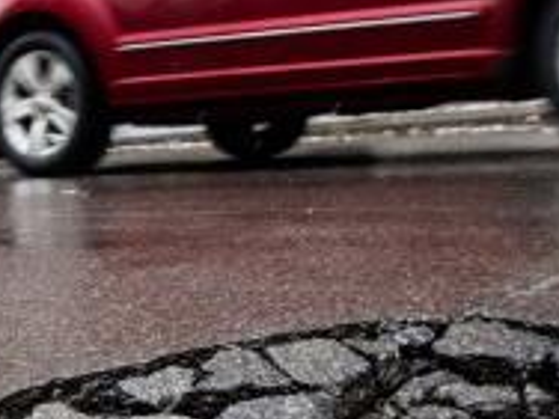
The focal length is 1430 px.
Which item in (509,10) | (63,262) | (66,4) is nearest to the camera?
(63,262)

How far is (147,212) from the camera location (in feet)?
18.3

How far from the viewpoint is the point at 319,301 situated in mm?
3315

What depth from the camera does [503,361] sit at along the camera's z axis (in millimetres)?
2716

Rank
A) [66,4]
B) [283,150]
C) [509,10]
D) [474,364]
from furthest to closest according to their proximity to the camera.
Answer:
[283,150] > [66,4] > [509,10] > [474,364]

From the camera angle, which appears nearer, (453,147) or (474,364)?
(474,364)

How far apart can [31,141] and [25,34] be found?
569mm

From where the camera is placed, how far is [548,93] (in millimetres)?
5864

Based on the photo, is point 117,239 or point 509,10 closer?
point 117,239

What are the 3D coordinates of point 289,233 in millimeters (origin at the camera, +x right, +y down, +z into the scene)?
(30, 77, 4619)

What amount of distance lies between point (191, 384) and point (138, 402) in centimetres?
12

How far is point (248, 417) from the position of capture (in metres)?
2.47

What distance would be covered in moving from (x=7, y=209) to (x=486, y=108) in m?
6.54

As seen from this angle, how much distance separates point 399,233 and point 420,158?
118 inches

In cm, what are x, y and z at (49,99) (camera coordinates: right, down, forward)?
(-119, -57, 734)

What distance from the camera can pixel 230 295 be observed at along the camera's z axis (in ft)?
11.5

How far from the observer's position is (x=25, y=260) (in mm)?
4409

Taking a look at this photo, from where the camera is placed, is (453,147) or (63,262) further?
(453,147)

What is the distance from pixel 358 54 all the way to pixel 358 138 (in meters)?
3.97

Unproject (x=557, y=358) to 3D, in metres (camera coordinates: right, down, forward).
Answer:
(0.50, 0.27, 2.69)

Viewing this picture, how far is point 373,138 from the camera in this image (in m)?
9.97

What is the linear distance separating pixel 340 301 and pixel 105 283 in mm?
815

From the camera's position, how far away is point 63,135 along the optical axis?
24.0 ft
